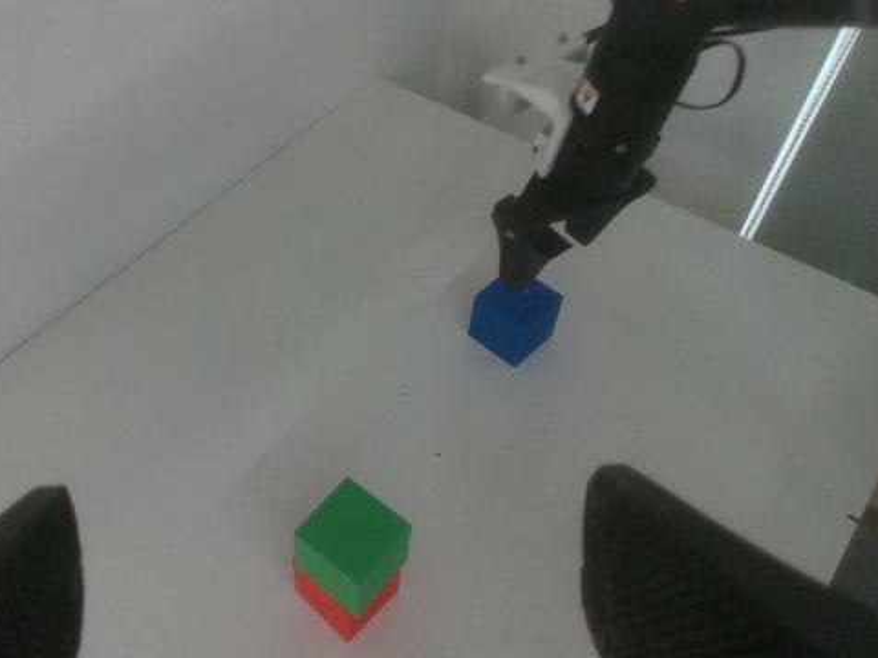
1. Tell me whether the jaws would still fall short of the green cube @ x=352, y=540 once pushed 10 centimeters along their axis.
yes
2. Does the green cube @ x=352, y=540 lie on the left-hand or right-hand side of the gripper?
Right!
